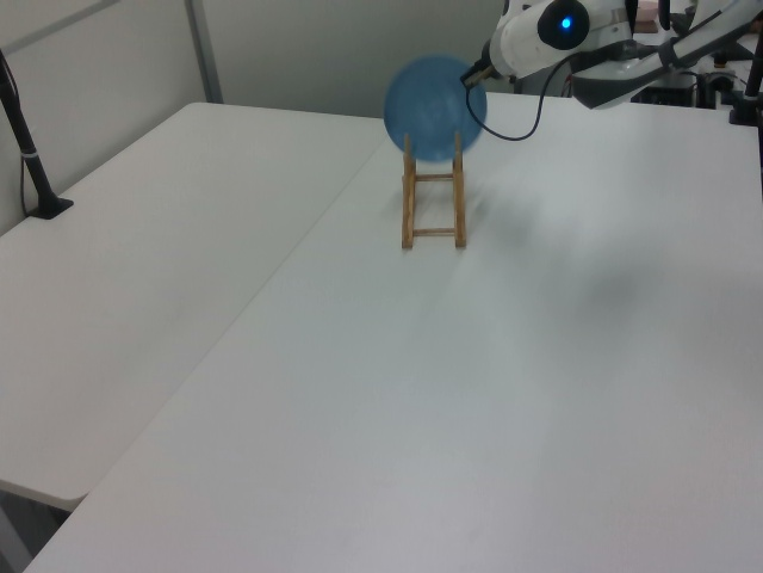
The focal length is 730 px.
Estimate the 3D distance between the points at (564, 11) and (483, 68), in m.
0.234
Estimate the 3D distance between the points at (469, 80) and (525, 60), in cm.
19.1
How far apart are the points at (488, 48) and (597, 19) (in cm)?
20.7
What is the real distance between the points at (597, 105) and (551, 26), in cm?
15.8
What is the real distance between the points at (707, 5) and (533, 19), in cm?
22.3
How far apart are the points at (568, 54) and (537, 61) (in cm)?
4.9
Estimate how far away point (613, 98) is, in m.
1.081
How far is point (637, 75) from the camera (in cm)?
104.8
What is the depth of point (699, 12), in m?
0.957
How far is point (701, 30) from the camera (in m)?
0.964
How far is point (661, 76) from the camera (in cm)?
103.8
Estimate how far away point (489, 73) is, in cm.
121.7
